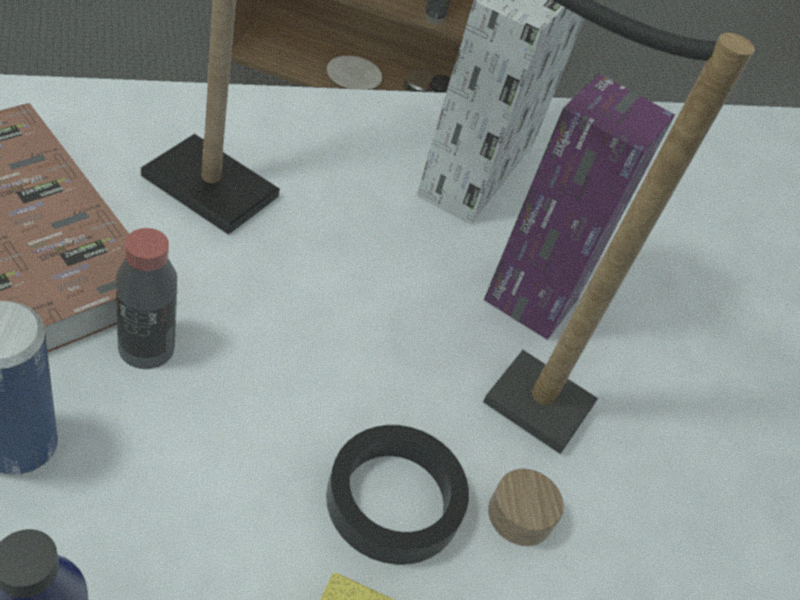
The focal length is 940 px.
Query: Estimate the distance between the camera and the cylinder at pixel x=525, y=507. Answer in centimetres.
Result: 70.1
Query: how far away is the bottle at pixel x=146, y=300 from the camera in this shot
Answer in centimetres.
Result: 68.1
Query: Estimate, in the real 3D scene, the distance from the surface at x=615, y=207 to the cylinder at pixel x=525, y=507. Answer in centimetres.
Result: 23.8
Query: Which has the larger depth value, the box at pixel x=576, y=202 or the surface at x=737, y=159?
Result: surface at x=737, y=159
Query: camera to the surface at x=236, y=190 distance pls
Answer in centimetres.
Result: 87.3
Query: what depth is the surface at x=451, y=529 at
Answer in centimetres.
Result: 67.9
